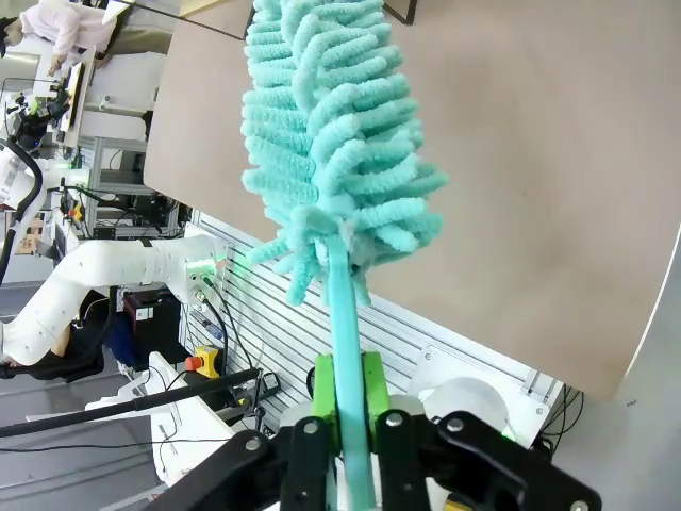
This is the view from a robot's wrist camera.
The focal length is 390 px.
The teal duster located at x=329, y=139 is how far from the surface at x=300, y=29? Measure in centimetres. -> 6.0
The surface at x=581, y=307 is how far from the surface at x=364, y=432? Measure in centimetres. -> 34.8
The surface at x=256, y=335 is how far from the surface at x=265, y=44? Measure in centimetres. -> 84.0
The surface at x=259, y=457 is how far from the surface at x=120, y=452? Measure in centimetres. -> 397.3
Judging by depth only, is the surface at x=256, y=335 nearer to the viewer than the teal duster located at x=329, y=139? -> No.
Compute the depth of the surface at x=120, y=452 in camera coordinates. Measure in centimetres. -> 295.0
